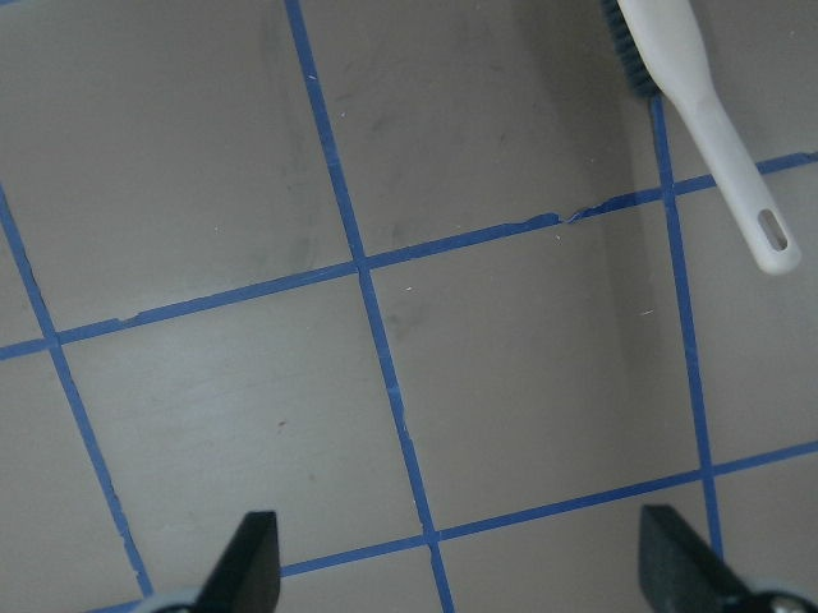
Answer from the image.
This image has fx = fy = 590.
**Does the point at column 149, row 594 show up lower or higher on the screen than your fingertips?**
Lower

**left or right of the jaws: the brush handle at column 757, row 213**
right

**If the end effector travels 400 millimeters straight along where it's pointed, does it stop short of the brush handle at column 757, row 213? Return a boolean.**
False

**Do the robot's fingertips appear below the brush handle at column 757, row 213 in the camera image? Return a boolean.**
True

